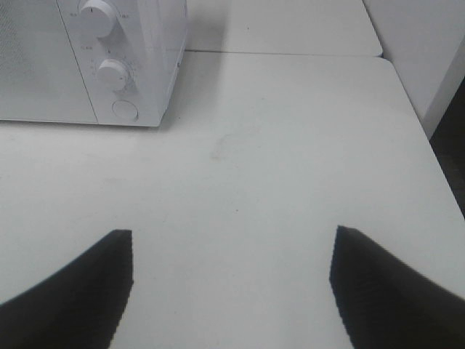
Tell me: right or left, which way does the round button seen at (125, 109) have to move to be centred across the width of the photo?
1. right
2. left
-> 1
Is a rightward move of the microwave seen at (97, 62) required to bring it in line with the stationary gripper?
1. No
2. Yes
-> 2
